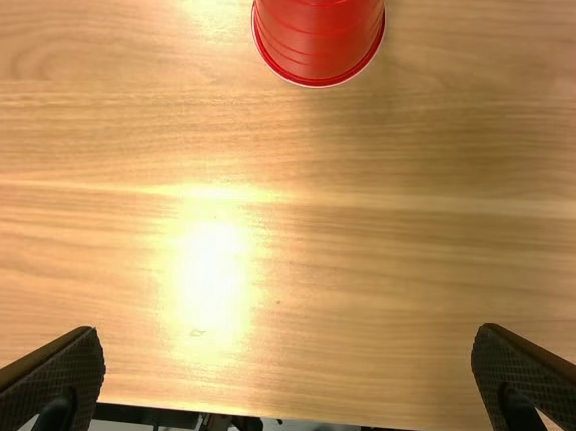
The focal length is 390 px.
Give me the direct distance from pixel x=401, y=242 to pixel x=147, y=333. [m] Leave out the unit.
0.214
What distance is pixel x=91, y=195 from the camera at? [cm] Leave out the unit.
30.7
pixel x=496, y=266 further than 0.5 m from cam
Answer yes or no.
no
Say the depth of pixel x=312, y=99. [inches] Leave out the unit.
11.5
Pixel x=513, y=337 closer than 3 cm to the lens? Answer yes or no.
no
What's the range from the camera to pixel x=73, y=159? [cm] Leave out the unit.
30.5
